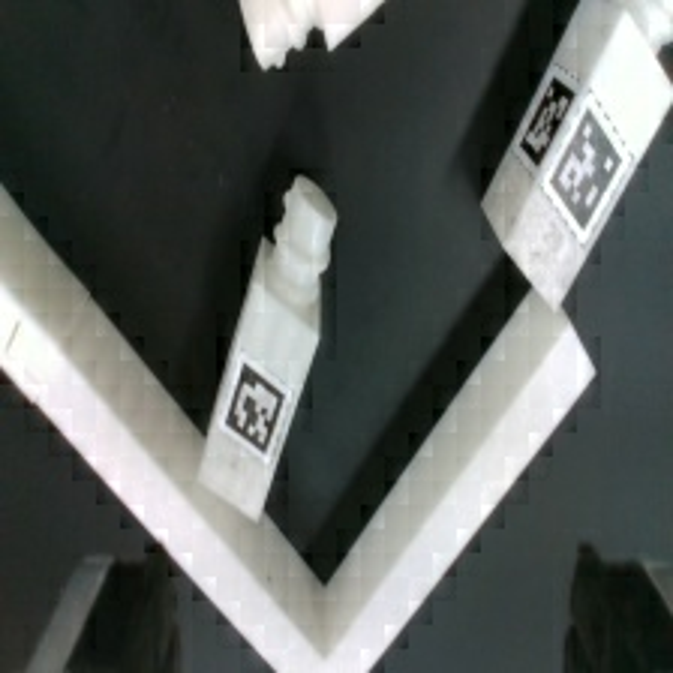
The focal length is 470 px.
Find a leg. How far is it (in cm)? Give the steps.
Location: (265, 331)
Edge pixels: (236, 336), (312, 357)
Apparent size = √((312 − 236)² + (357 − 336)²) = 79 px
Physical size ≈ 3.1 cm
Depth = focal length × physical size / apparent size = 470 × 3.1 / 79 = 18.4 cm
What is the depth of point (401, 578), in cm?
23.4
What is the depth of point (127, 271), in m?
0.217
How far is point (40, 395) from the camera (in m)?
0.201
